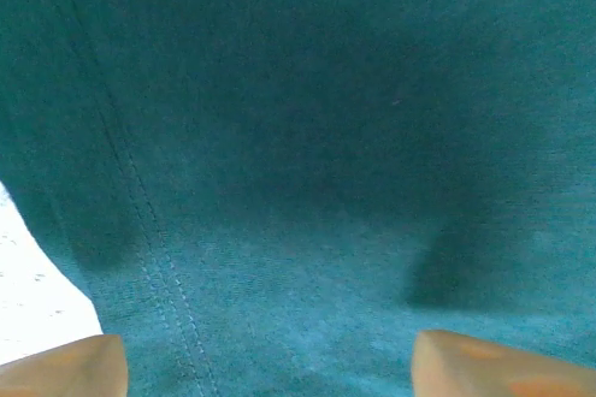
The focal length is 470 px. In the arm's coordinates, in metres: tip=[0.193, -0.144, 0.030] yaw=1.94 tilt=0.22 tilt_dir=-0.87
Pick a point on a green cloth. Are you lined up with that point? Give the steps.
Green cloth: at (307, 129)
Going straight down, the gripper lands at: (288, 279)
Offset right in the picture: about 0.003 m
Offset up in the picture: about 0.038 m
Picture right, in the arm's axes = (cos(yaw), sin(yaw)) = (cos(1.94), sin(1.94)) = (-0.361, 0.933)
Picture up, in the arm's axes = (-sin(yaw), cos(yaw)) = (-0.933, -0.361)
Move = offset right * picture right + offset up * picture up = 0.003 * (-0.361, 0.933) + 0.038 * (-0.933, -0.361) = (-0.037, -0.011) m
Target = tip + move = (0.193, -0.144) + (-0.037, -0.011) = (0.156, -0.155) m
Length of the move = sqrt((-0.037)^2 + (-0.011)^2) = 0.039 m
Lined up (within 0.02 m)? 0.039 >= 0.02, so no
